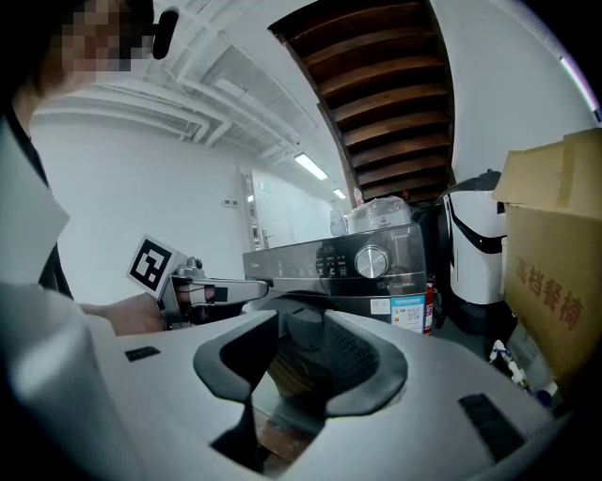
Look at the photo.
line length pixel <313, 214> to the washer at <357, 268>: 325 cm.
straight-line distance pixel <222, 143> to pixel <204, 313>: 219 cm.
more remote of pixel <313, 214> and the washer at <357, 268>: Pixel <313, 214>.
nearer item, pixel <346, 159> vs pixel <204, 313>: Pixel <204, 313>.
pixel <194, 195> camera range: 123 cm.
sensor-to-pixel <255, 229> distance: 183 cm.
